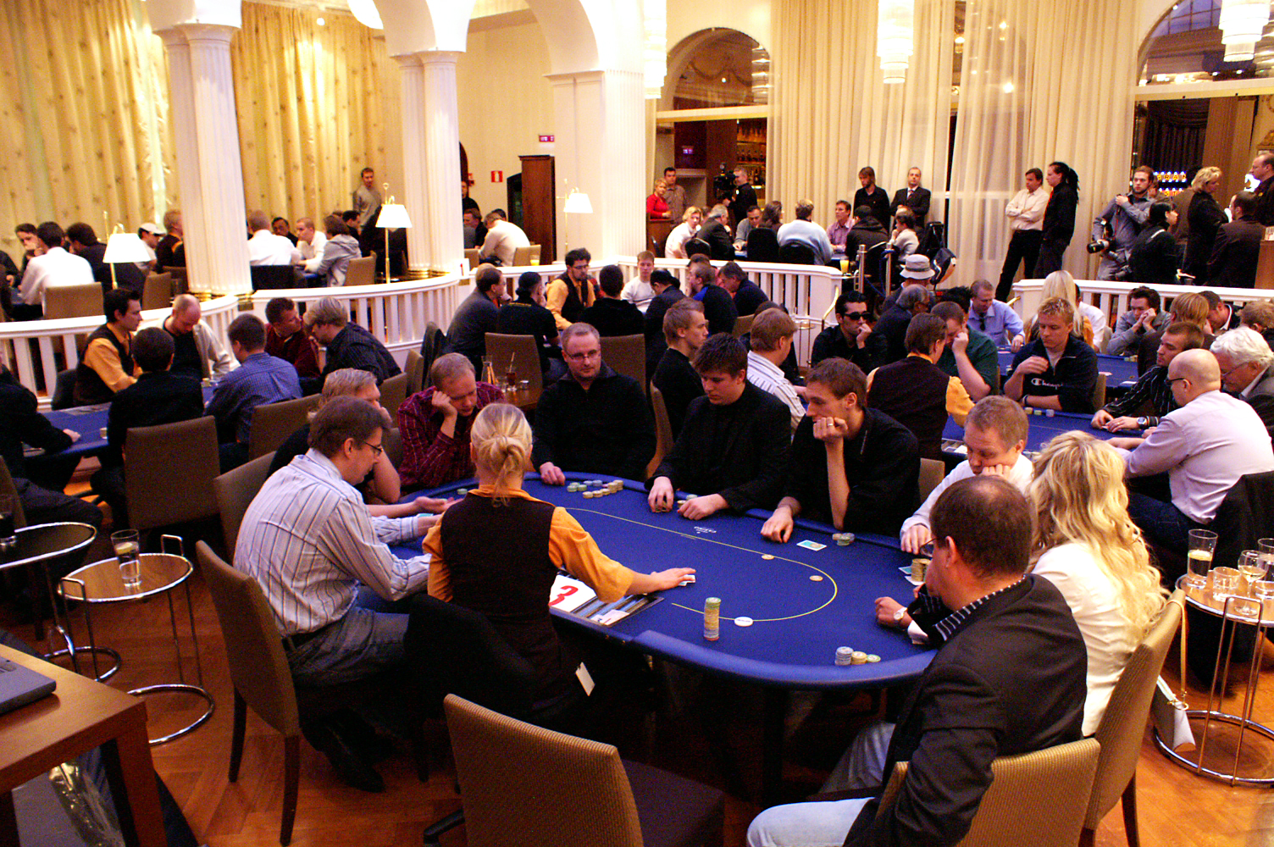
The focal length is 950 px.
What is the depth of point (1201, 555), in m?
3.167
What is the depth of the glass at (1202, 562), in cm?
321.3
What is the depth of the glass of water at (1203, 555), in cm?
321.3
